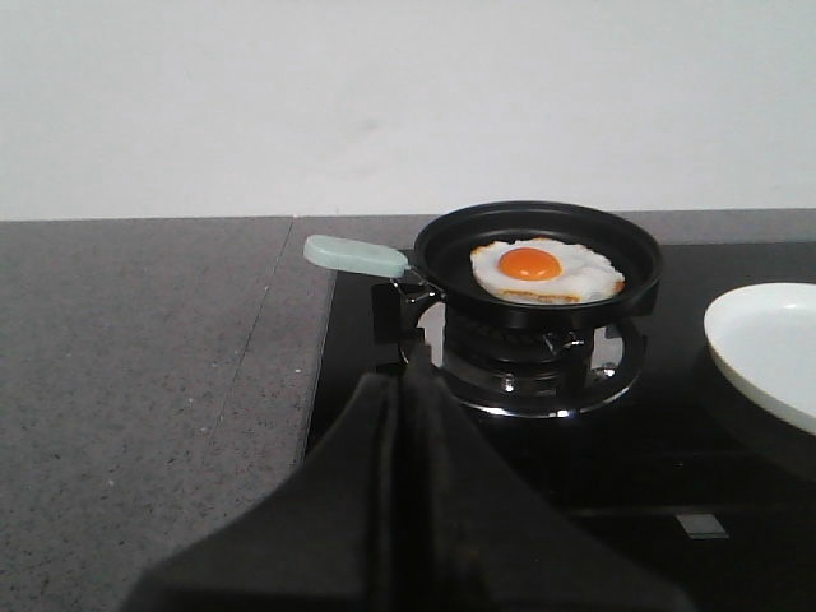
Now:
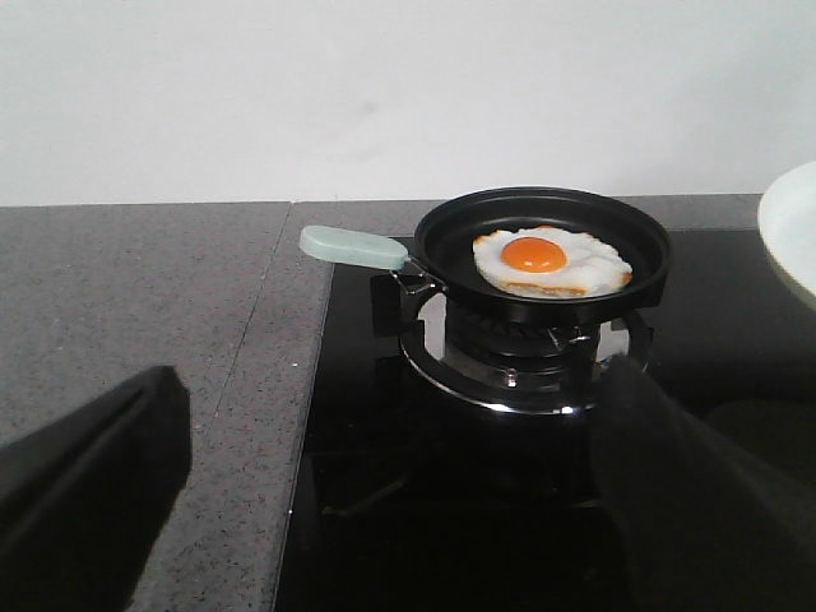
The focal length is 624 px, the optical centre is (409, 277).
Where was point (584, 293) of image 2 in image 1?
[578, 300]
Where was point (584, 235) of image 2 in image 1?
[578, 245]
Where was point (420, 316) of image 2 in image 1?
[419, 324]
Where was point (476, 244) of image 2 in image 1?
[473, 254]
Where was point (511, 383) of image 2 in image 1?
[509, 387]
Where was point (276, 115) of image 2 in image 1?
[279, 131]
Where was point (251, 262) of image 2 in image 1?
[255, 273]
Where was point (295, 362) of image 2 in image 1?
[298, 368]
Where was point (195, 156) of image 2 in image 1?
[200, 171]
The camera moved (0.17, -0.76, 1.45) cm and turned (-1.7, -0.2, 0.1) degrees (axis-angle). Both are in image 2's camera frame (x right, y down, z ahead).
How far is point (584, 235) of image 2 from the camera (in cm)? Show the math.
Same point in image 1: (578, 245)
Lens distortion: small
Without the rotation = (578, 245) rotated by (1.7, 0.2, -0.1) degrees = (581, 226)
Disparity in y = 226 - 235 = -9 px, too small to triangulate
Depth by eye ≈ 45.2 cm
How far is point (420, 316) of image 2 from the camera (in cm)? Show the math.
Same point in image 1: (419, 324)
Lens distortion: small
Without the rotation = (419, 324) rotated by (1.7, 0.2, -0.1) degrees = (421, 305)
Disparity in y = 305 - 316 = -11 px
Pixels from centre = 305 - 277 = 28 px
Depth = (focal length · move down - pixels from centre · move ahead) / disparity = (624 · (-0.76) - 28 · 1.45) / (-11) = (-474.24 - 40.6) / (-11) = -514.84 / (-11) = 46.8 cm
